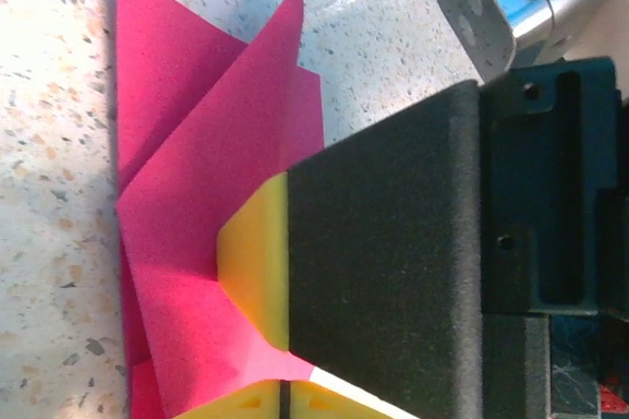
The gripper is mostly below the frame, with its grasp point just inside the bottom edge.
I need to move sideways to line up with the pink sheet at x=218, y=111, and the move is twenty millimetres left.
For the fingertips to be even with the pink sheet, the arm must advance sixty-one millimetres.
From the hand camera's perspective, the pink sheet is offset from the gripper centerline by fifty-two millimetres up.
